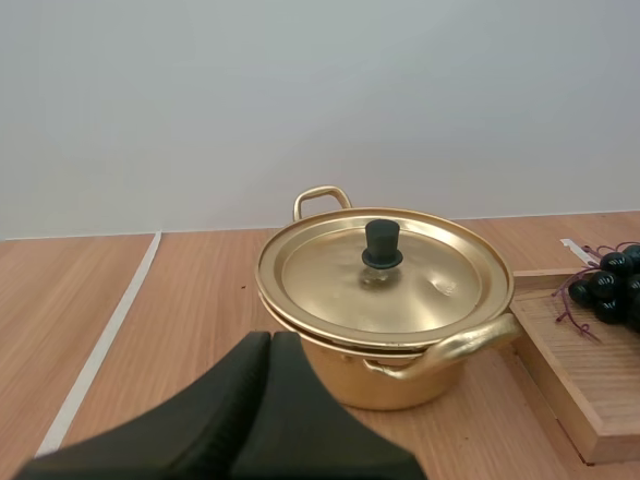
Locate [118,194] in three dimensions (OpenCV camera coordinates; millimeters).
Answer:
(-224, -50, 467)

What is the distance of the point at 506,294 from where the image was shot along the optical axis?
260mm

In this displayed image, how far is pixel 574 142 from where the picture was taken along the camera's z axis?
469 mm

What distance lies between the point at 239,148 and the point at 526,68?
0.992 ft

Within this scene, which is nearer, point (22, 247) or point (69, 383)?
point (69, 383)

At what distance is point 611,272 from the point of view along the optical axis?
12.86 inches

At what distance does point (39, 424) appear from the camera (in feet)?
0.88

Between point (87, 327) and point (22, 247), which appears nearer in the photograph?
point (87, 327)

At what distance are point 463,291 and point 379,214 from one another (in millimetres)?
115

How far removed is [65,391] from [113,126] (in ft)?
0.86

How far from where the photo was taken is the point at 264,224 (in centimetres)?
49.7

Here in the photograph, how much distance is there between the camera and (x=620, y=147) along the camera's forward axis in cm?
47.6

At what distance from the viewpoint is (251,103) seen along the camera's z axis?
42.6 centimetres

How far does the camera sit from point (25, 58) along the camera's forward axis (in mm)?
389

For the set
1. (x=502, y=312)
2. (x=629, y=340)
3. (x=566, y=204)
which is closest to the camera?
(x=502, y=312)

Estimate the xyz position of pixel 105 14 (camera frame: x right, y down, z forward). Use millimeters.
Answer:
(-192, -202, 375)

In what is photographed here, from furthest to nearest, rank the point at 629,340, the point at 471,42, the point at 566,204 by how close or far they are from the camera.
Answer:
the point at 566,204 > the point at 471,42 > the point at 629,340

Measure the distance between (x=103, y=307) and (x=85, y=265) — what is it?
0.282 ft

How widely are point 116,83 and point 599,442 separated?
18.55 inches

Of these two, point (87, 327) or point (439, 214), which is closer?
point (87, 327)

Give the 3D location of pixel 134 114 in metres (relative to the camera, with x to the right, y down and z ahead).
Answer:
(-0.186, -0.127, 0.423)

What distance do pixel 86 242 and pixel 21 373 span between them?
20.1 cm

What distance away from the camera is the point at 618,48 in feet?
1.38
